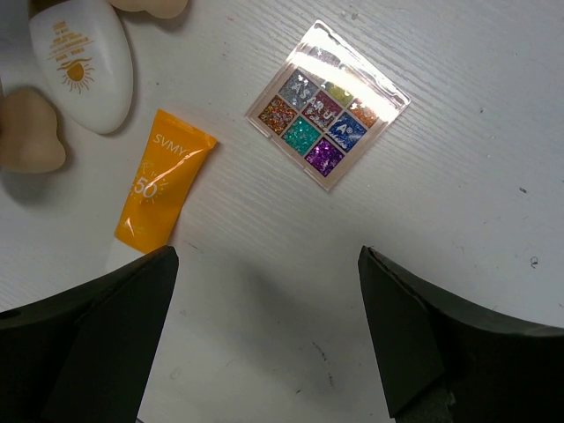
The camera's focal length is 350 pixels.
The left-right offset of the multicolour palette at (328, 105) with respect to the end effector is 33 mm to the right.
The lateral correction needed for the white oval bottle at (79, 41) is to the left.
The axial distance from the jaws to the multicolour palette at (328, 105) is 101 mm.
